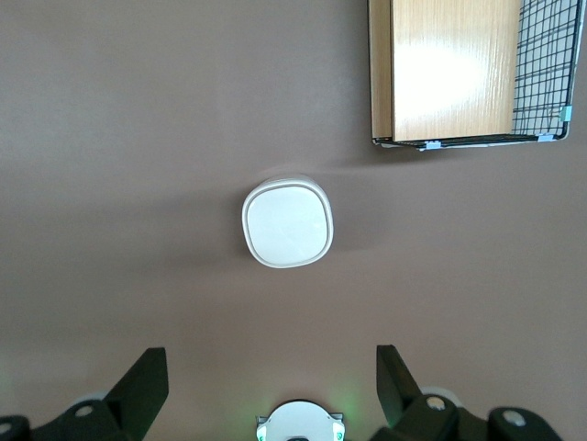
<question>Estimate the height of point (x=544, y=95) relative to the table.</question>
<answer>Approx. 0.214 meters</answer>
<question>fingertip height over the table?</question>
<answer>Approx. 0.509 meters</answer>
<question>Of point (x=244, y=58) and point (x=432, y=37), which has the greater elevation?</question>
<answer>Point (x=432, y=37)</answer>
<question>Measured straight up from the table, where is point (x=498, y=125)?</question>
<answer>Approx. 0.160 meters</answer>
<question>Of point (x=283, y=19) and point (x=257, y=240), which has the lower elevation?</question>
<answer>Point (x=283, y=19)</answer>
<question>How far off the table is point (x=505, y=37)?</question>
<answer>Approx. 0.158 meters</answer>
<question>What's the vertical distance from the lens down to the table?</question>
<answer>Approx. 0.648 meters</answer>
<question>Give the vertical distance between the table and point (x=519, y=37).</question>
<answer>Approx. 0.157 meters</answer>
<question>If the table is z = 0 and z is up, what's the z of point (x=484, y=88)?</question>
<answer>Approx. 0.159 meters</answer>
